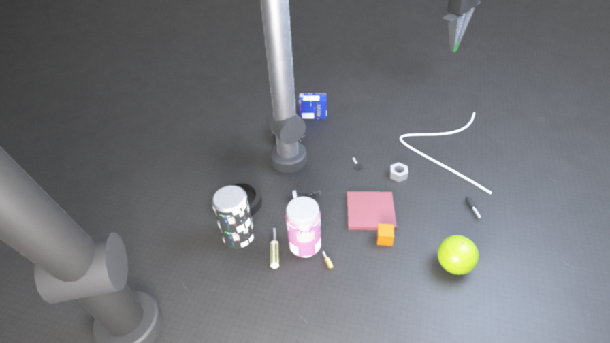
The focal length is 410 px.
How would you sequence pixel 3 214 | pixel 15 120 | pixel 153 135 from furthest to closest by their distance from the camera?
pixel 15 120 → pixel 153 135 → pixel 3 214

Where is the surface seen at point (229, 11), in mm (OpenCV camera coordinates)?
(-303, -643, 1644)

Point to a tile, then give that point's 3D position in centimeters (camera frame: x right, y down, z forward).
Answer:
(370, 210), at (13.9, 8.4, 87.3)

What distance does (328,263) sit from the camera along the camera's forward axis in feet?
2.57

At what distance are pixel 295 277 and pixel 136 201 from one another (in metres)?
0.42

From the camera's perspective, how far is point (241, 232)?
795mm

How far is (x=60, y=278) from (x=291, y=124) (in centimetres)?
51.5

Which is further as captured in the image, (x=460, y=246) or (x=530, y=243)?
(x=530, y=243)

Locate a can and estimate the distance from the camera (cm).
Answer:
(233,216), 75.6 cm

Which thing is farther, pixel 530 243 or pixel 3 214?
pixel 530 243

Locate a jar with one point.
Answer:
(303, 226)

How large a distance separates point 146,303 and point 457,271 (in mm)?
554

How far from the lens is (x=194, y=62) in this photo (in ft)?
4.49

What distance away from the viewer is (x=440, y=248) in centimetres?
75.6

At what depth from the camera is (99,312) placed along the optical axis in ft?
2.01

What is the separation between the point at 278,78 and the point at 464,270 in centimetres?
50.2

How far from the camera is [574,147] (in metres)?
1.00

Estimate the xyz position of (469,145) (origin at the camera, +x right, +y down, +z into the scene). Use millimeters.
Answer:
(410, -65, 1019)

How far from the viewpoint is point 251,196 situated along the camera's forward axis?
0.93 meters

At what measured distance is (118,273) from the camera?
0.58m
